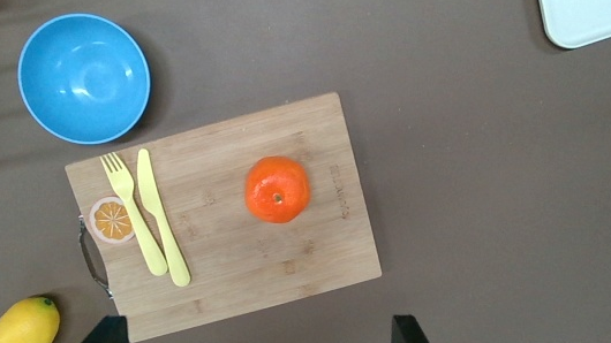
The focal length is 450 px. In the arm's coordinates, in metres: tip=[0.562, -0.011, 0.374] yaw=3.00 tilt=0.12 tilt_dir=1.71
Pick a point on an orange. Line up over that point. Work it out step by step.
Orange: at (277, 183)
Going straight down, the gripper lands at: (270, 147)
Gap right in the picture ≈ 0.007 m
Gap up in the picture ≈ -0.027 m
Picture right, in the arm's axes = (cos(yaw), sin(yaw)) = (cos(3.00), sin(3.00)) = (-0.990, 0.141)
Picture up, in the arm's axes = (-sin(yaw), cos(yaw)) = (-0.141, -0.990)
Move = gap right * picture right + gap up * picture up = 0.007 * (-0.990, 0.141) + (-0.027) * (-0.141, -0.990) = (-0.003, 0.028) m
Goal = tip + move = (0.562, -0.011) + (-0.003, 0.028) = (0.559, 0.017) m
Length of the move = sqrt((-0.003)^2 + 0.028^2) = 0.028 m
Lined up already (within 0.02 m)? 0.028 >= 0.02, so no
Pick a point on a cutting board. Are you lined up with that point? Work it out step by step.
Cutting board: at (251, 264)
Going straight down, the gripper lands at: (270, 147)
Gap right in the picture ≈ -0.027 m
Gap up in the picture ≈ -0.143 m
Picture right, in the arm's axes = (cos(yaw), sin(yaw)) = (cos(3.00), sin(3.00)) = (-0.990, 0.141)
Picture up, in the arm's axes = (-sin(yaw), cos(yaw)) = (-0.141, -0.990)
Move = gap right * picture right + gap up * picture up = -0.027 * (-0.990, 0.141) + (-0.143) * (-0.141, -0.990) = (0.047, 0.138) m
Goal = tip + move = (0.562, -0.011) + (0.047, 0.138) = (0.609, 0.127) m
Length of the move = sqrt(0.047^2 + 0.138^2) = 0.146 m
Lined up (within 0.02 m)? 0.146 >= 0.02, so no
